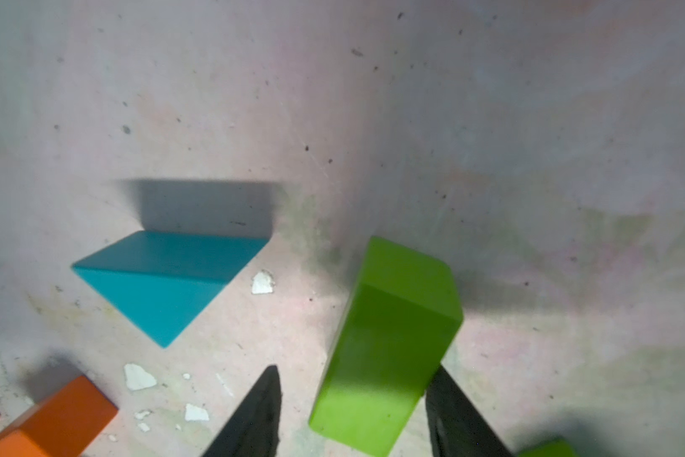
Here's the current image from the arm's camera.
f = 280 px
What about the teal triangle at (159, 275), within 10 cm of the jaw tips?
Yes

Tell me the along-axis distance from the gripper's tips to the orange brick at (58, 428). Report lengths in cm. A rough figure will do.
2

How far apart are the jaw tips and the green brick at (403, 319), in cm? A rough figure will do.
3

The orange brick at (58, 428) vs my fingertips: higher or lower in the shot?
Lower

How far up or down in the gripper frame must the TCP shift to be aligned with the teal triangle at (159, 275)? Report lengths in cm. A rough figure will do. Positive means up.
3

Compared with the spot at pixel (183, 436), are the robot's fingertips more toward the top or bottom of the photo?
Top

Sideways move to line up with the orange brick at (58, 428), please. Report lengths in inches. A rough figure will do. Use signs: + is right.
-6

